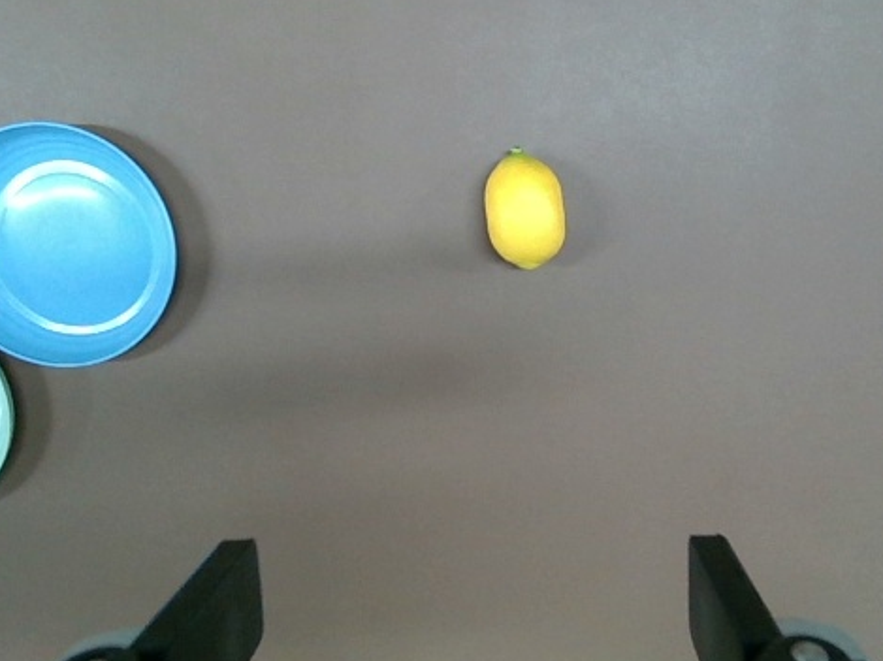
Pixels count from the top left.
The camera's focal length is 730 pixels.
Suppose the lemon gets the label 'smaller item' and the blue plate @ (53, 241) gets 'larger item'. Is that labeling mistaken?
no

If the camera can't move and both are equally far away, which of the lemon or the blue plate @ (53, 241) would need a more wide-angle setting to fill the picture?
the blue plate

